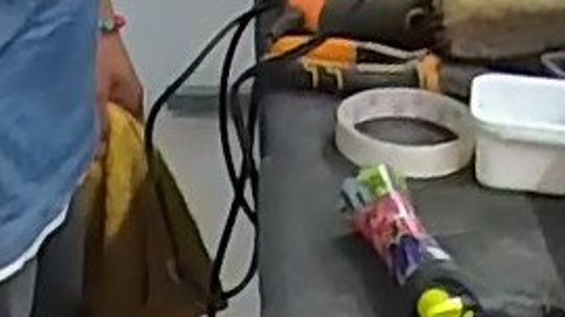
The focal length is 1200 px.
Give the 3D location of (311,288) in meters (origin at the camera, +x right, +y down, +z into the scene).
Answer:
(0.015, 0.065, 0.599)

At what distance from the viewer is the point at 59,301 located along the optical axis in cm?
109.7

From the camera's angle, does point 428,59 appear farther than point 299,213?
Yes

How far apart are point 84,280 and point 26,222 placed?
0.411 meters

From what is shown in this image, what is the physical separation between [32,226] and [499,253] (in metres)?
0.264

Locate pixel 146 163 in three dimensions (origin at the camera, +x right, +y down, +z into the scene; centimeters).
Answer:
(-11.4, 0.4, 101.1)

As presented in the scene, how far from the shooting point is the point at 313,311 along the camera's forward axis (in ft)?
1.921

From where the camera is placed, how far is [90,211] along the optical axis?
3.381 feet

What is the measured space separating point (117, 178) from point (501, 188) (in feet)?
1.367

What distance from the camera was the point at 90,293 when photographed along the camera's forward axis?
1.089 meters

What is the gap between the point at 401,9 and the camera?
2.783 feet

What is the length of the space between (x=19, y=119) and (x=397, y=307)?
0.253 m

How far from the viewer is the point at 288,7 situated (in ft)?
2.779

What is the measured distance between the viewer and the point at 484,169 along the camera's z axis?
0.685 meters

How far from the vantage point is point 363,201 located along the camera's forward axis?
61.8 centimetres

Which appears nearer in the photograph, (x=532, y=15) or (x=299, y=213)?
(x=299, y=213)

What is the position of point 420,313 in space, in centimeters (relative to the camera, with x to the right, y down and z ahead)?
(6.1, 6.9, 53.4)

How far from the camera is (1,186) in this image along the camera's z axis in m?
0.658

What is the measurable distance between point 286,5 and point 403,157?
19.3 centimetres

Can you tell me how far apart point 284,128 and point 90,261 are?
347 millimetres
